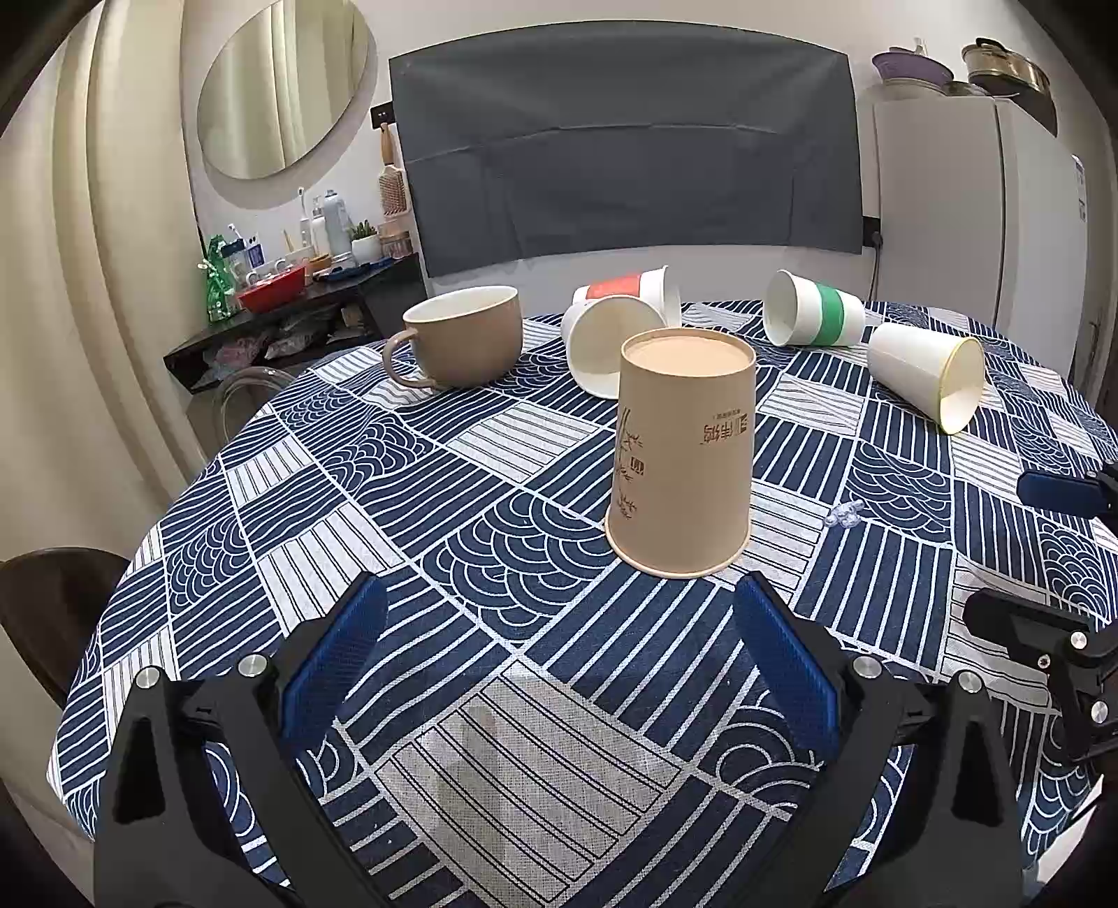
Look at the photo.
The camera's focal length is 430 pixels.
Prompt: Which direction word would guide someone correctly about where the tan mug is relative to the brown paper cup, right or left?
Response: Left.

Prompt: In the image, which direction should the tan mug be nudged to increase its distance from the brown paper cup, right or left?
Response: Left.

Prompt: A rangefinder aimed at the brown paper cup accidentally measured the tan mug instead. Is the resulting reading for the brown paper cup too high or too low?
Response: Too high.

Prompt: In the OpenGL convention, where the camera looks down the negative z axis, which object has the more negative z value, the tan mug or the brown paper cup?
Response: The tan mug.

